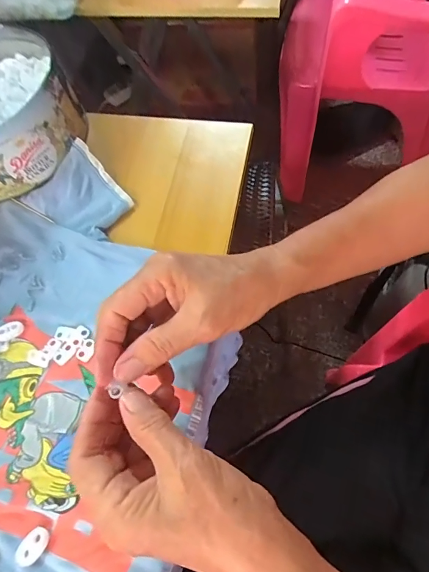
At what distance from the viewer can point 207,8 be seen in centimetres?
54.0

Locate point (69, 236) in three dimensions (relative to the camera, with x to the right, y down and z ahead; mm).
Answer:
(-140, -48, 387)

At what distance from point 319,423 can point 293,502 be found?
8.8cm

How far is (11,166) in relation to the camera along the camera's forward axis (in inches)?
15.48

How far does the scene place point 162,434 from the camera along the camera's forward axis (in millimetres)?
219

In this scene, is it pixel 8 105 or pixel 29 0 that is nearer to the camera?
pixel 8 105

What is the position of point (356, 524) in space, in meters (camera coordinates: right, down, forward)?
(0.146, 0.245, 0.375)

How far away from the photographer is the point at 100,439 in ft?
0.75

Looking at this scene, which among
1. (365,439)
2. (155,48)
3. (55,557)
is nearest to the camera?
(55,557)

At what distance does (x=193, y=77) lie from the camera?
3.669 ft

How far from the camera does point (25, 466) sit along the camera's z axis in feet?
0.98

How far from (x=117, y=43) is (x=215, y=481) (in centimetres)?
84.0

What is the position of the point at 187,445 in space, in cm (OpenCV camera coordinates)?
(-1.4, 8.9, 21.2)

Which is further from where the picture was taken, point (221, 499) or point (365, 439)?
point (365, 439)

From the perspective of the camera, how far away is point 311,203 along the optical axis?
1004mm

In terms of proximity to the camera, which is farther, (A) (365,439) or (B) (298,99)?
(B) (298,99)

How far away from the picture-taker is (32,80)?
1.450ft

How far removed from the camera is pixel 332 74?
0.71 metres

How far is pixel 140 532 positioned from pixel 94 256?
0.810ft

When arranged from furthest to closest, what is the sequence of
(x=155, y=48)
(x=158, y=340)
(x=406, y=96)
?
(x=155, y=48) → (x=406, y=96) → (x=158, y=340)

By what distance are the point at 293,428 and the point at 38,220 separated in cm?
36.2

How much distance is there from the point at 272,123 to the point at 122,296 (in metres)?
1.14

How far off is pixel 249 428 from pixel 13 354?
0.59 m
